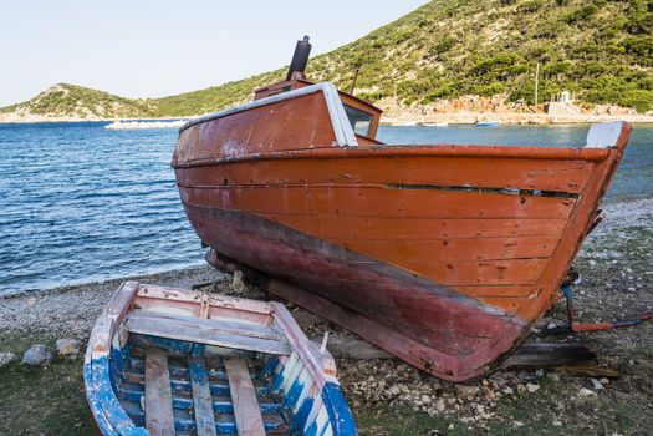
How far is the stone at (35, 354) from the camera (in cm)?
569.5
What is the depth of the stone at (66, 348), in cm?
594.1
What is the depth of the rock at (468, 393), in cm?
484.0
